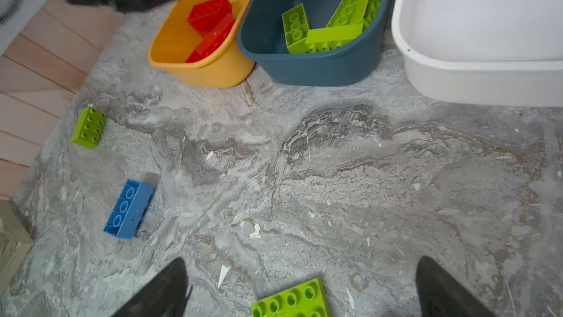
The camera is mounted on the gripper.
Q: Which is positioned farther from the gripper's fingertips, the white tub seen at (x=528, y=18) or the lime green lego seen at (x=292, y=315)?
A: The white tub.
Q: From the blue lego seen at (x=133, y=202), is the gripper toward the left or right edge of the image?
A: Right.
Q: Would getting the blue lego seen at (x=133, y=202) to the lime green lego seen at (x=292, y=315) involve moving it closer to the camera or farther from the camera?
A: Closer.
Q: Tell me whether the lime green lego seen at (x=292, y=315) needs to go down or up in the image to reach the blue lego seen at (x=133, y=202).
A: Up.
